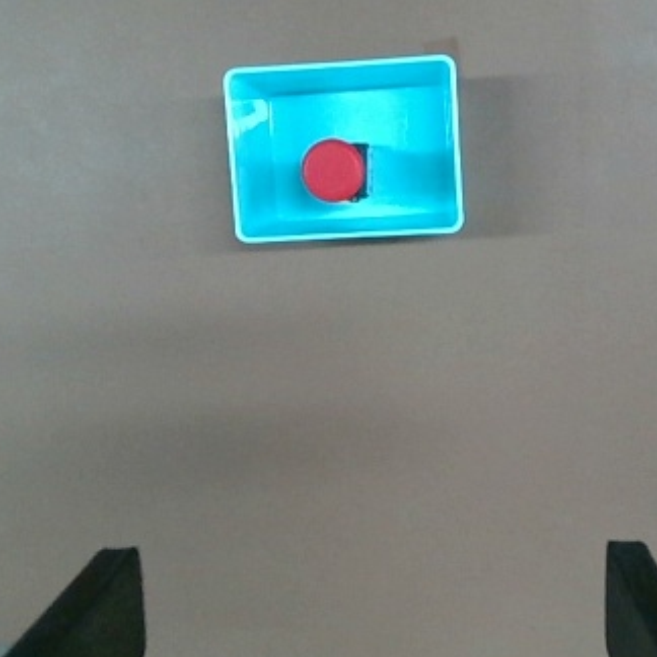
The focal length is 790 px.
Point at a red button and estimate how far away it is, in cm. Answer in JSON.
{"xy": [333, 171], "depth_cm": 45.4}
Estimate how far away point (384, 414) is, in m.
0.58
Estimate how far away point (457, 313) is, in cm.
56.5
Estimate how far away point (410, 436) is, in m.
0.58
